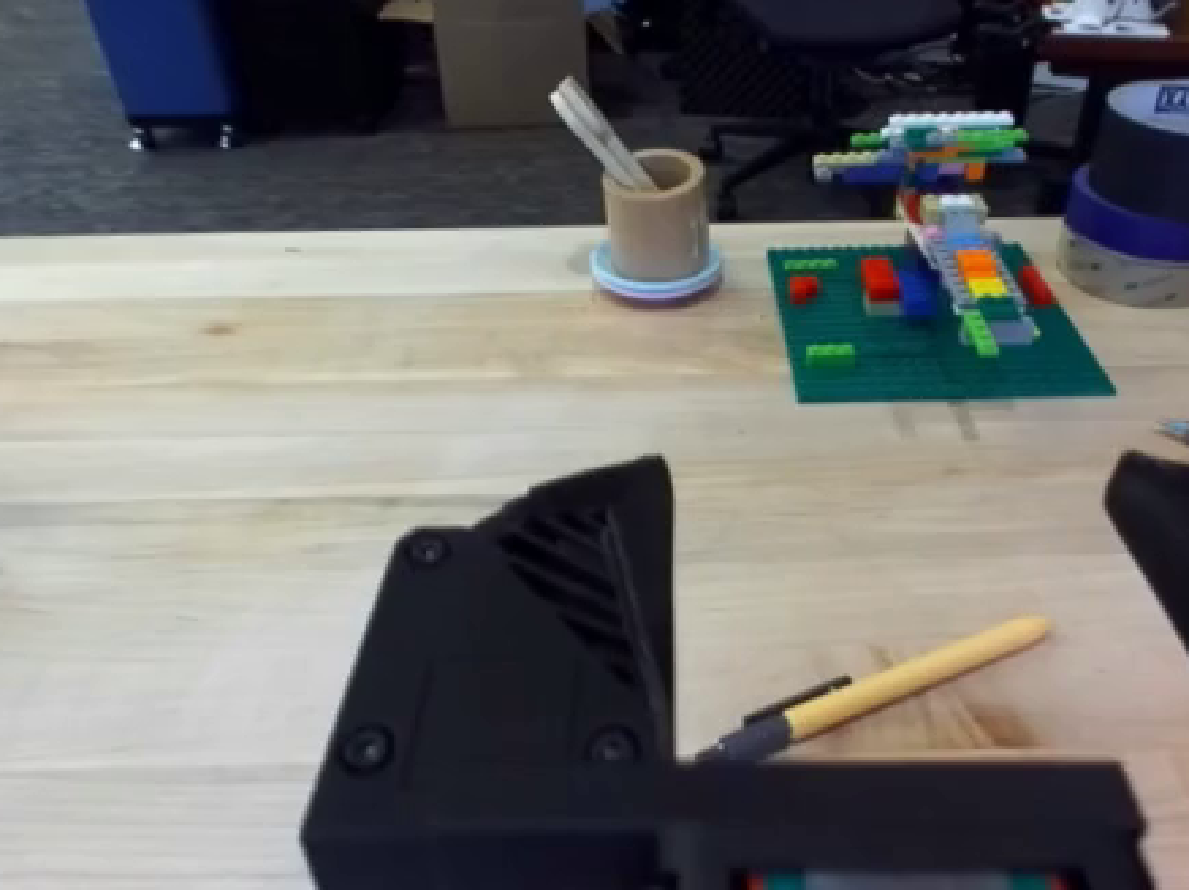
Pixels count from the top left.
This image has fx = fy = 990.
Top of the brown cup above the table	6.9cm.
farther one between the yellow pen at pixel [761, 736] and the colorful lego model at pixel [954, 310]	The colorful lego model.
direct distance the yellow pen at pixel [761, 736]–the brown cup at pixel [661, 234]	30.6cm.
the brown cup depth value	55.4cm.
